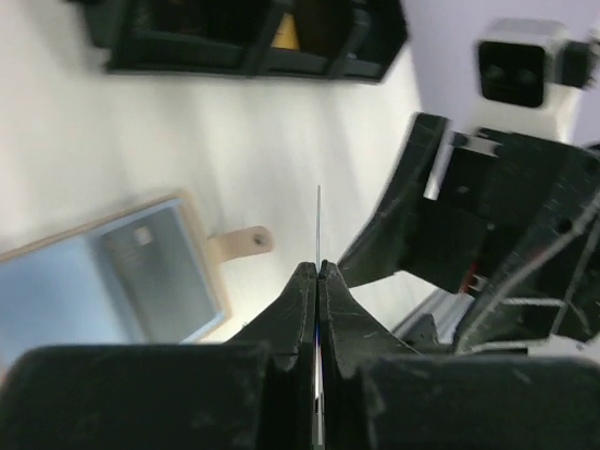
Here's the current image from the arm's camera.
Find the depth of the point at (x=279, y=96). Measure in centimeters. 41
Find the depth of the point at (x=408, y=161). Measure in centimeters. 25
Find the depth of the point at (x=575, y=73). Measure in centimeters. 21
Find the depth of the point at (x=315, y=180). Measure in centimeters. 44
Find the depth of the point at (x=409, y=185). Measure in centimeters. 24
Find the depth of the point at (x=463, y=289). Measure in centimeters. 25
